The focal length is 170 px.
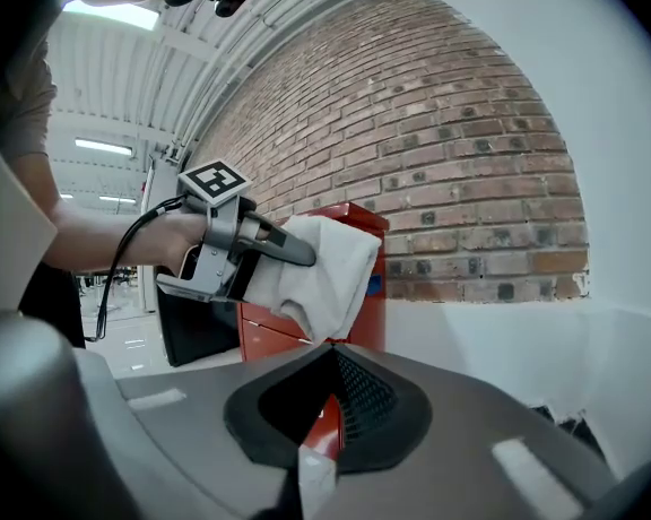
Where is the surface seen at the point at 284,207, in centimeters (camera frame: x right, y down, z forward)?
(-18.0, -22.8, 71.9)

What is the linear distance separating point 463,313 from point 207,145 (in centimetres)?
293.4

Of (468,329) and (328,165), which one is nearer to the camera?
(468,329)

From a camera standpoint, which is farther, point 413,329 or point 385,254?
point 385,254

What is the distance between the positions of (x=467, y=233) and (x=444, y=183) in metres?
0.140

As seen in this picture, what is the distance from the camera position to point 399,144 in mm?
422

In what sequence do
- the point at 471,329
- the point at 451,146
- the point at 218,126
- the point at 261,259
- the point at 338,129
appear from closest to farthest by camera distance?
1. the point at 261,259
2. the point at 471,329
3. the point at 451,146
4. the point at 338,129
5. the point at 218,126

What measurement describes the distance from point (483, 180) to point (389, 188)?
0.249 metres

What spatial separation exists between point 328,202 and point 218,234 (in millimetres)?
469

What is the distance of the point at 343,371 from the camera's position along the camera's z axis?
0.299ft

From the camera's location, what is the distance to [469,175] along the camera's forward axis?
31.7cm

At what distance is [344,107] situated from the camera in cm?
53.8

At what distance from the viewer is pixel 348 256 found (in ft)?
0.749

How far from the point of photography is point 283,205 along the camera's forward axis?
2.375 feet

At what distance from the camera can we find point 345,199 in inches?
21.08

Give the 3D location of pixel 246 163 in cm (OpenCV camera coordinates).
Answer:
(-51.1, -62.0, 97.1)

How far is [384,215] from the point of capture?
0.460 meters

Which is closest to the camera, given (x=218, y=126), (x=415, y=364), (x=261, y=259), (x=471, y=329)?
(x=415, y=364)

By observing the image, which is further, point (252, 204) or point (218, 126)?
point (218, 126)

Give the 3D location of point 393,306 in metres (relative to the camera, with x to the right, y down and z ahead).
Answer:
(0.184, 0.128, 0.432)

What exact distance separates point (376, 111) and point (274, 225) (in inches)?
22.91

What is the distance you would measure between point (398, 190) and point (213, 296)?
0.481 meters

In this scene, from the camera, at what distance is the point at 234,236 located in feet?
0.580
